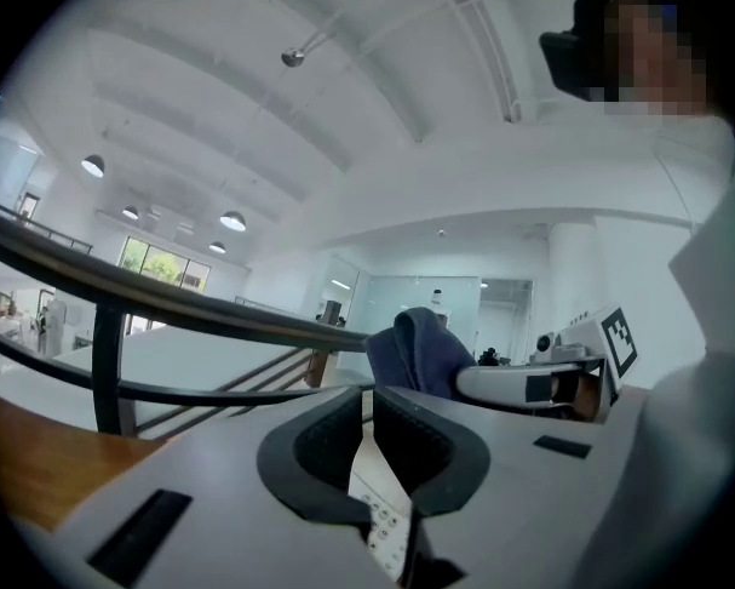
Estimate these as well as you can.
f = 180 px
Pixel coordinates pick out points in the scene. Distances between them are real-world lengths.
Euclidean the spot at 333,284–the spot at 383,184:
3.01 m
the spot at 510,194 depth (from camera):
1.53 m
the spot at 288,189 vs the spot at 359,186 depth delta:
1.12 m
